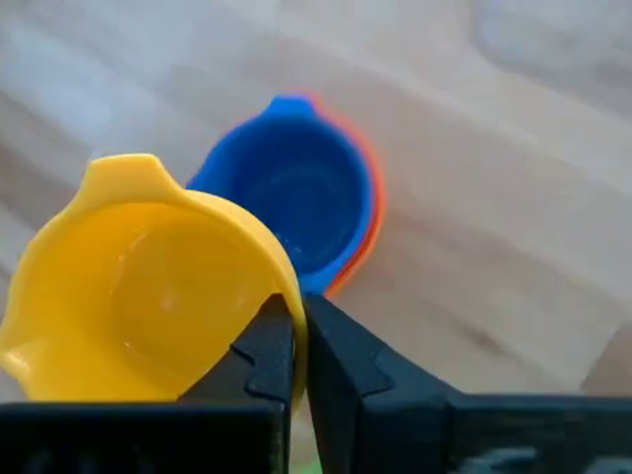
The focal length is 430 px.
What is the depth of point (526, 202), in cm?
20.9
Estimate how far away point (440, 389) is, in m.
0.060
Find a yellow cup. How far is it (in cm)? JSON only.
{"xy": [153, 267], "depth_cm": 12.6}
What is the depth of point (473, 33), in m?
0.224
